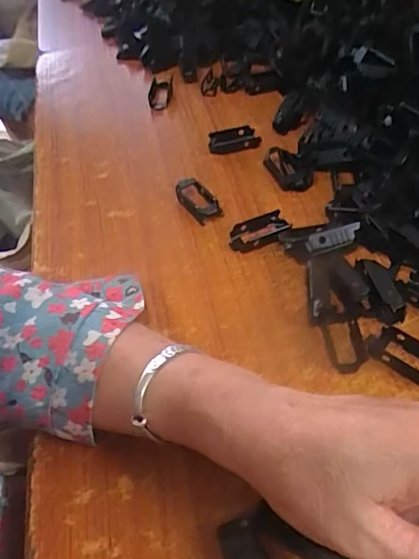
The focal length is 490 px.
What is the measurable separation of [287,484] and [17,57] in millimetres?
964

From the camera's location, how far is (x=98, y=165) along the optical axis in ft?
1.541

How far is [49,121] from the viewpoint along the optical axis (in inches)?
21.48

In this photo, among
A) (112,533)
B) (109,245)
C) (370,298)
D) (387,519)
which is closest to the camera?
(387,519)

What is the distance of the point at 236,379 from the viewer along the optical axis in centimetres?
23.5

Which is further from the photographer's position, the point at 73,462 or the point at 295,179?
the point at 295,179

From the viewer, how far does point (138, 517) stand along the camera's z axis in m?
0.258

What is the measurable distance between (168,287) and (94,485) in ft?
0.479

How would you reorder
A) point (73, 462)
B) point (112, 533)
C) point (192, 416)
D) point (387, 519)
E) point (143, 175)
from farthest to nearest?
1. point (143, 175)
2. point (73, 462)
3. point (112, 533)
4. point (192, 416)
5. point (387, 519)

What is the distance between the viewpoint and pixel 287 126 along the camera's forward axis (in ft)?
1.618

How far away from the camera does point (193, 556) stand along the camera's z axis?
242mm

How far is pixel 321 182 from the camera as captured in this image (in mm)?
437

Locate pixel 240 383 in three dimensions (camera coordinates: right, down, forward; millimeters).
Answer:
(15, 50, 233)

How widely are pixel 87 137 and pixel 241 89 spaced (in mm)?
178

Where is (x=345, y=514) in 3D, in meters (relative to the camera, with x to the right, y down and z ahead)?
(0.054, 0.093, 0.189)

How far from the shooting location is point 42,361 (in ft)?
0.842

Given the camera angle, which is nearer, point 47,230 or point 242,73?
point 47,230

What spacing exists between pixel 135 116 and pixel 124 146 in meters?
0.058

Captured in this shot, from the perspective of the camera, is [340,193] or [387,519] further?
[340,193]

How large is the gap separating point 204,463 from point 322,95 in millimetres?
362

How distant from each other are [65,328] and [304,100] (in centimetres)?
35.5

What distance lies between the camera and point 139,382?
9.47 inches

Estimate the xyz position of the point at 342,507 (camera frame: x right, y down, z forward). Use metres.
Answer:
(0.053, 0.090, 0.190)
